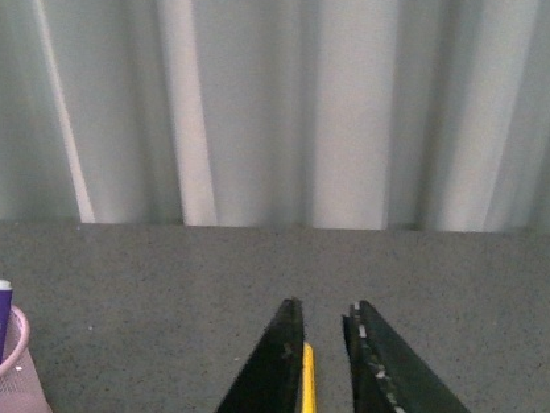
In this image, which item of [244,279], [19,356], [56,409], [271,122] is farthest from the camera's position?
[271,122]

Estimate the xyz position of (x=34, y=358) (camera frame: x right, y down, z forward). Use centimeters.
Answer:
(-21.2, 13.4, 46.2)

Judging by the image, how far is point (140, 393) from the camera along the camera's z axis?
0.428 m

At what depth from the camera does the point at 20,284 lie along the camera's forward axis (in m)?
0.554

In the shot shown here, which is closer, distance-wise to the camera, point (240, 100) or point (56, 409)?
point (56, 409)

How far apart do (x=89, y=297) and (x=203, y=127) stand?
217 mm

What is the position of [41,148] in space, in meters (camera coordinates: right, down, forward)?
(-0.299, -0.075, 0.667)

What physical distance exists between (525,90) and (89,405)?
517mm

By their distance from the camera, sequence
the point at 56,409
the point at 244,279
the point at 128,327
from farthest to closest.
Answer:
the point at 244,279 → the point at 128,327 → the point at 56,409

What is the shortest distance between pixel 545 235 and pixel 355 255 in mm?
235

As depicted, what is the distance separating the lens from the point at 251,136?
0.609 meters

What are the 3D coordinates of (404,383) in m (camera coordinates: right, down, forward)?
(0.018, 0.025, 0.074)

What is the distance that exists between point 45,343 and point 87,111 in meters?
0.253

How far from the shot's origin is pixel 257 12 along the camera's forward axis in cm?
53.9

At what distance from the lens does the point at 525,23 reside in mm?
510

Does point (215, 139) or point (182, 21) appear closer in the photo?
point (182, 21)

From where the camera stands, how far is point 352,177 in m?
0.619

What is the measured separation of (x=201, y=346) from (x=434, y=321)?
0.220 meters

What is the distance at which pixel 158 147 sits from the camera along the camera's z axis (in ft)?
2.129

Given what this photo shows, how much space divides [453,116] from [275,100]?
0.202 meters

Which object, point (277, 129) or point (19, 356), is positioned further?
point (277, 129)

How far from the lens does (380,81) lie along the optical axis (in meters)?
0.550

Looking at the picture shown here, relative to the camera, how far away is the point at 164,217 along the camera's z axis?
700 millimetres
